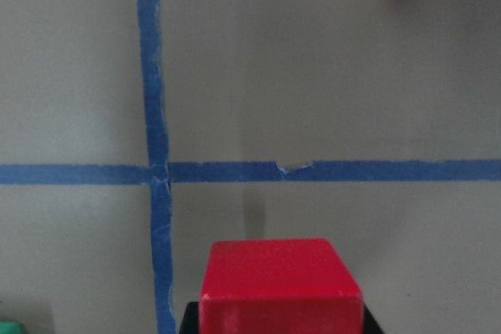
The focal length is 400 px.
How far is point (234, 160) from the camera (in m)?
0.18
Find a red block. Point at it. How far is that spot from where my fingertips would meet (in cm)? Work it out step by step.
Where the fingertips would meet: at (273, 322), depth ≈ 16.0 cm
Red block: at (281, 307), depth ≈ 11.9 cm
Ahead = object depth - fingertip depth = 11.9 - 16.0 = -4.1 cm
Right of the fingertips ≈ -0.1 cm
Down from the fingertips ≈ -1.9 cm
Total distance = sqrt(ahead^2 + right^2 + down^2) = sqrt((-4.1)^2 + (-0.1)^2 + (-1.9)^2) = 4.5 cm
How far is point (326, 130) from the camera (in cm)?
17.1
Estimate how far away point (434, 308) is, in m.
0.19
